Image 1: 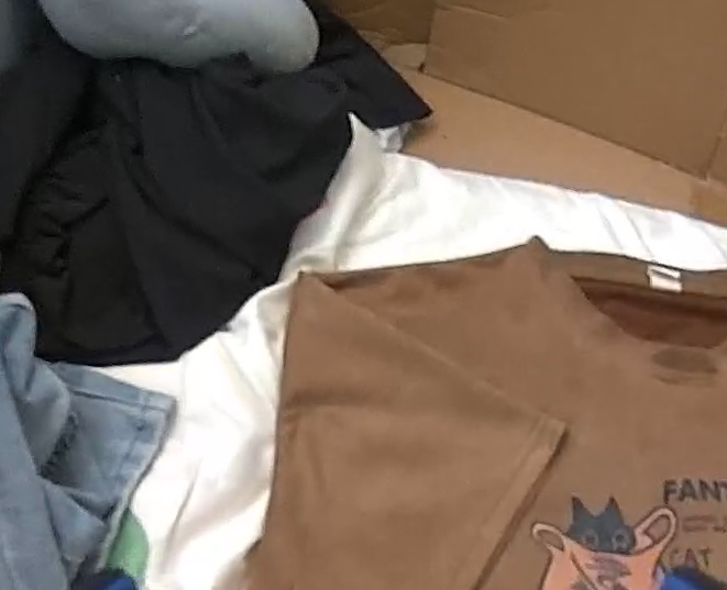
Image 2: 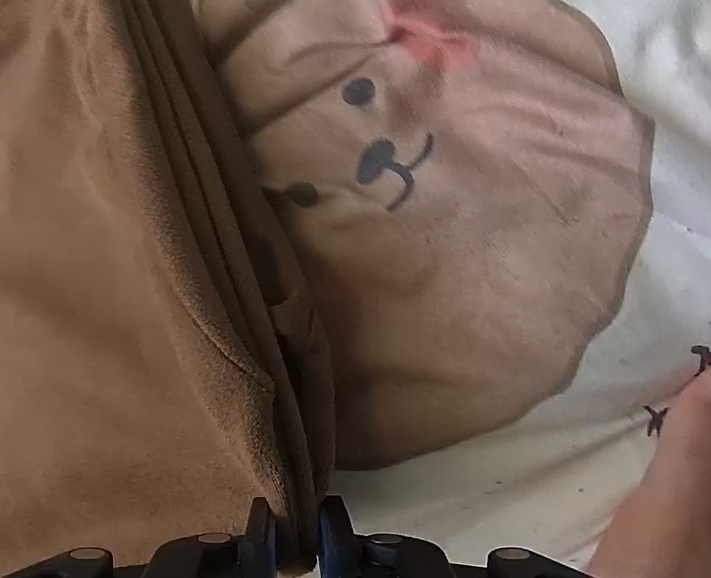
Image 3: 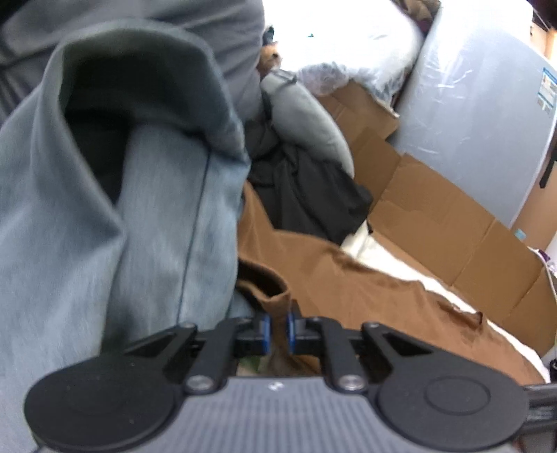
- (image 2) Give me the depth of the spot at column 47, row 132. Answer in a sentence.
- I'd estimate 7.9 inches.
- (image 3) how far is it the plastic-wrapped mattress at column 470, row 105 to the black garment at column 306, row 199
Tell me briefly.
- Roughly 20.4 inches.
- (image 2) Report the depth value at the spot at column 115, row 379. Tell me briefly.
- Roughly 6.9 inches from the viewpoint.
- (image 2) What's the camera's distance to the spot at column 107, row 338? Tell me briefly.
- Looks like 7.0 inches.
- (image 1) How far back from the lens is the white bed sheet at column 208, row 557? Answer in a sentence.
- It's 16.1 inches away.
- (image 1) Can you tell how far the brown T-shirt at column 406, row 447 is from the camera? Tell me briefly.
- 18.4 inches or so.
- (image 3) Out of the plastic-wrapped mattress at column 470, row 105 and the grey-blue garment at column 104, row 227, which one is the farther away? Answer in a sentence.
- I'd go with the plastic-wrapped mattress.
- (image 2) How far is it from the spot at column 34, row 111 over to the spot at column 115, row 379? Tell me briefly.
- Roughly 4.7 inches in a straight line.
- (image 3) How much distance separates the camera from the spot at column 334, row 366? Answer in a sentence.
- The spot at column 334, row 366 sits about 2.6 inches away.
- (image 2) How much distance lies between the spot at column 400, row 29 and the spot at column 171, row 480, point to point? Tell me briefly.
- 6.2 inches
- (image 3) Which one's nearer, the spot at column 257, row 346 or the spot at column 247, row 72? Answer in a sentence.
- The spot at column 257, row 346 is the nearer one.
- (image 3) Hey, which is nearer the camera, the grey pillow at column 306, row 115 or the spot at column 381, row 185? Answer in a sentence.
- The nearer one is the grey pillow at column 306, row 115.
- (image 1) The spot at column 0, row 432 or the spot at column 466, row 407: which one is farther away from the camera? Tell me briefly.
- Probably the spot at column 466, row 407.
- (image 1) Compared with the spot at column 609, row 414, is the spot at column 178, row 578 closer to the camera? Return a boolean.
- true
